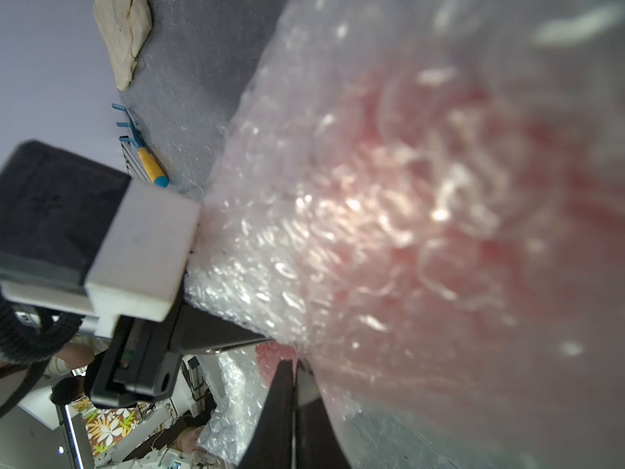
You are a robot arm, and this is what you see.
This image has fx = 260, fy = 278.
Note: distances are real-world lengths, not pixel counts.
Measured point to point, the spot at pixel (183, 154) and the spot at pixel (212, 349) are 28.6cm apart.
The camera's distance to the spot at pixel (132, 188) comes out to 7.3cm.
Looking through the camera, the spot at pixel (183, 154) is about 33.8cm away.
Of the two, the spot at pixel (158, 301) and the spot at pixel (45, 114), the farther is the spot at pixel (45, 114).
Of the spot at pixel (175, 56) and the spot at pixel (212, 349), the camera is farther from the spot at pixel (175, 56).
The actual distance between the spot at pixel (57, 269) and the spot at pixel (175, 56) is close to 29.1cm.
From the look of it, the spot at pixel (57, 269) is 6.0cm from the camera.
The straight-line distance between the spot at pixel (45, 114) and the spot at pixel (158, 301) is 70.3cm.
